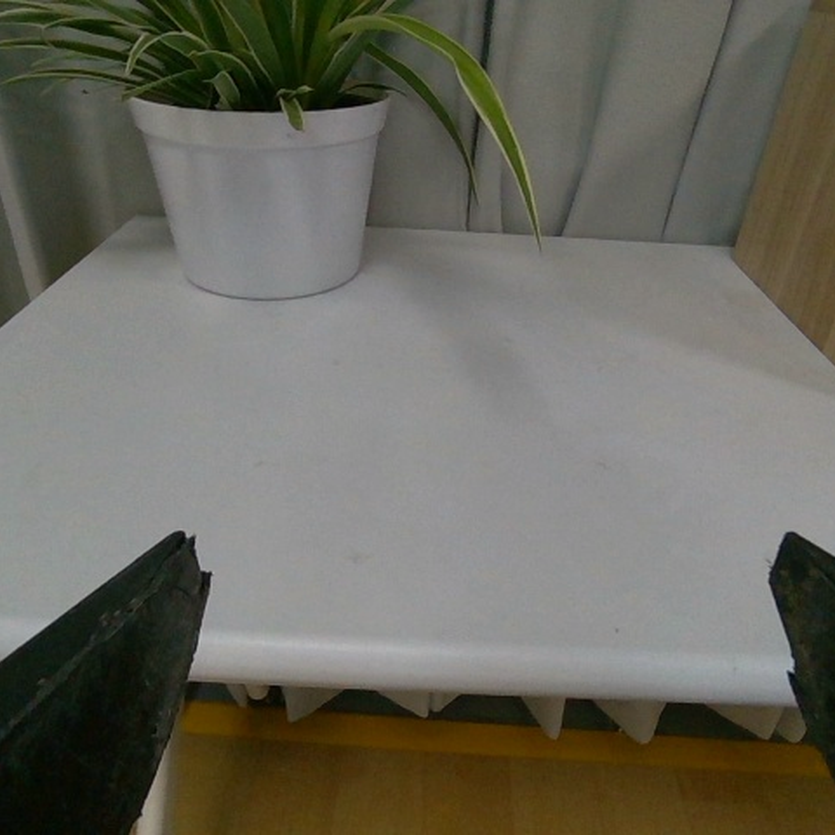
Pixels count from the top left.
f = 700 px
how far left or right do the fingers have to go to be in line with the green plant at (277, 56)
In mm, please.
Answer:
Relative to the jaws, the side-to-side position of the green plant at (277, 56) is 89 millimeters left.
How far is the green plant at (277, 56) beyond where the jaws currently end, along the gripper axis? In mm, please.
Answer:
For the fingertips to be even with the green plant at (277, 56), the arm must advance 381 millimeters.
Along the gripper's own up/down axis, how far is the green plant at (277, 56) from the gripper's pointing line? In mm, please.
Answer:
The gripper-frame vertical offset from the gripper line to the green plant at (277, 56) comes out to 53 millimeters up.
